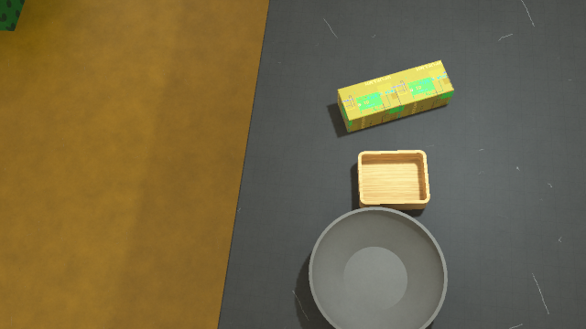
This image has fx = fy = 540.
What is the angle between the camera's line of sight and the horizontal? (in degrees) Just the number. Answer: 68
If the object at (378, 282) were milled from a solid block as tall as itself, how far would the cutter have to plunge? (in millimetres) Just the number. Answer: 32
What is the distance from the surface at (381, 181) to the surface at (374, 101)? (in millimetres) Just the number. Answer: 95
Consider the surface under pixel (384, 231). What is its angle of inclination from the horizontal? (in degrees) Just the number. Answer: 38
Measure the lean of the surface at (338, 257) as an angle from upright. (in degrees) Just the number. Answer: 55
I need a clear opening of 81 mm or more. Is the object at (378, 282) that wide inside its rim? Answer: yes
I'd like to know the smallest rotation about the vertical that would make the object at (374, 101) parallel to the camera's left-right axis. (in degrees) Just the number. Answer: 16
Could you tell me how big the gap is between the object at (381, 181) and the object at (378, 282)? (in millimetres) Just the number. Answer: 11
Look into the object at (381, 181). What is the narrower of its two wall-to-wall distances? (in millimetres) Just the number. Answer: 58
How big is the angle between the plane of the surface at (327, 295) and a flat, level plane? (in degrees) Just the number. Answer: 43
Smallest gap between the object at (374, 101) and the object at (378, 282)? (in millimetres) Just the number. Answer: 108
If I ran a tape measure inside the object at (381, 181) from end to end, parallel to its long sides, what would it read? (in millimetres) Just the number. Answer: 71
